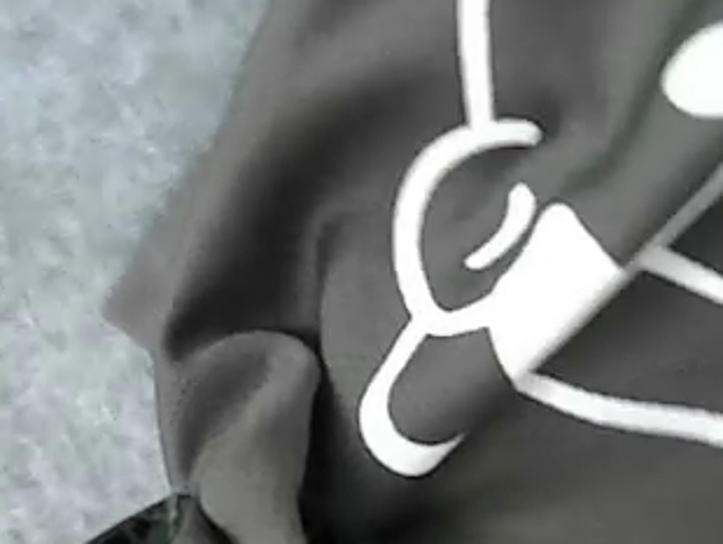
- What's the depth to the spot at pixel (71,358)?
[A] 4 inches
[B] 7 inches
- [B]
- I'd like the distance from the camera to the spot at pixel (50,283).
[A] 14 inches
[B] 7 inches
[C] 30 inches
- [B]
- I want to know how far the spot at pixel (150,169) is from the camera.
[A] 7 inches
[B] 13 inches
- [A]
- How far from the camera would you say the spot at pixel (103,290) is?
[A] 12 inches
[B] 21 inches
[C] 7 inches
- [C]
